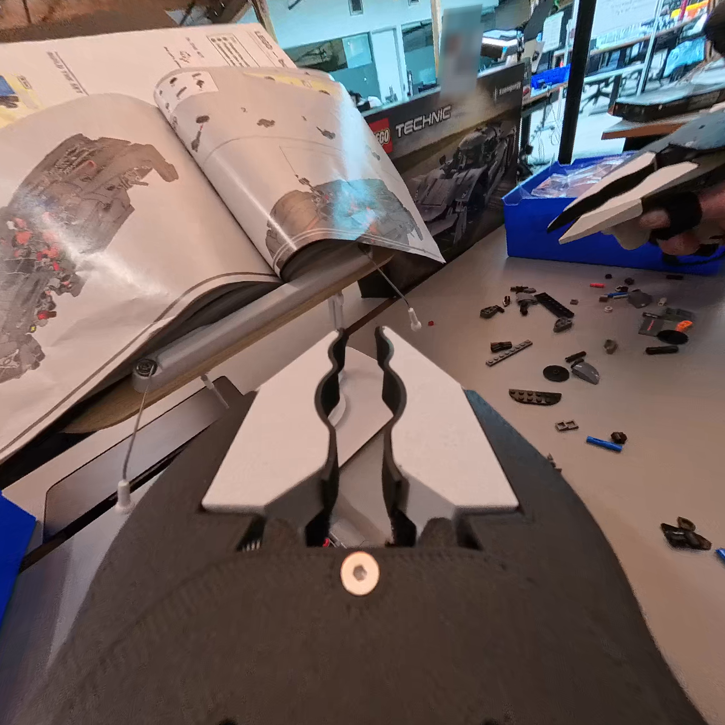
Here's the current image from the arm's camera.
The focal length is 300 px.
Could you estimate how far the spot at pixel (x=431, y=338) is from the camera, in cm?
Approx. 43.3 centimeters.
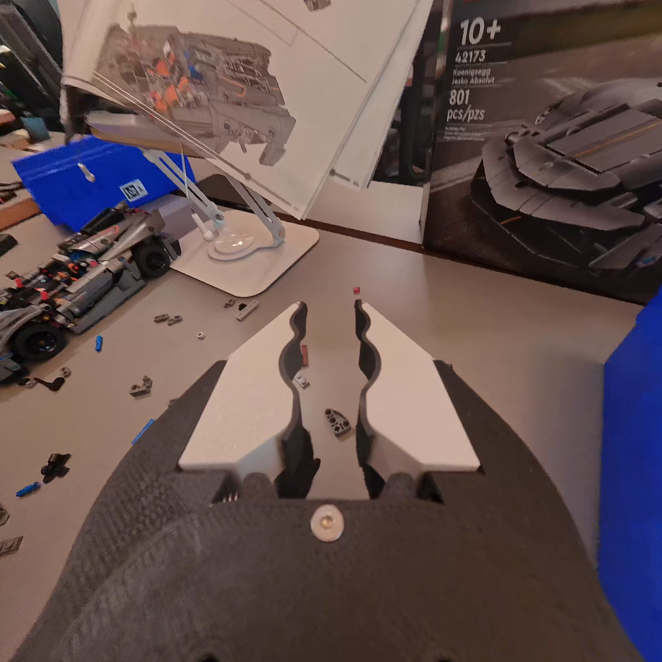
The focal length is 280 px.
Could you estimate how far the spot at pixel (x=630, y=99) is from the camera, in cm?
Approx. 19.0 centimeters.
